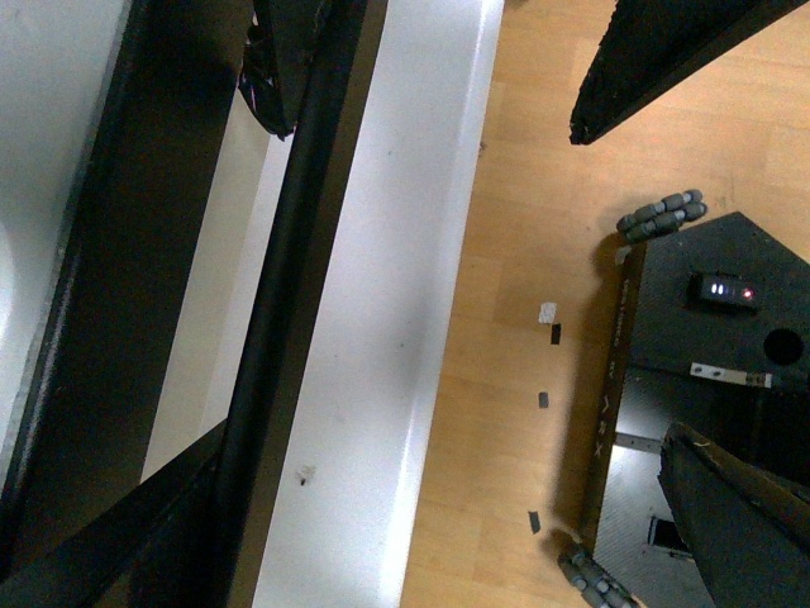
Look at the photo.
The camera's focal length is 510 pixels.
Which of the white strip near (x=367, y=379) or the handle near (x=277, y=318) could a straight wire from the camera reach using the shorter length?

the handle

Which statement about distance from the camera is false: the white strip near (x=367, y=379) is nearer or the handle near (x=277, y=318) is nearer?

the white strip is nearer

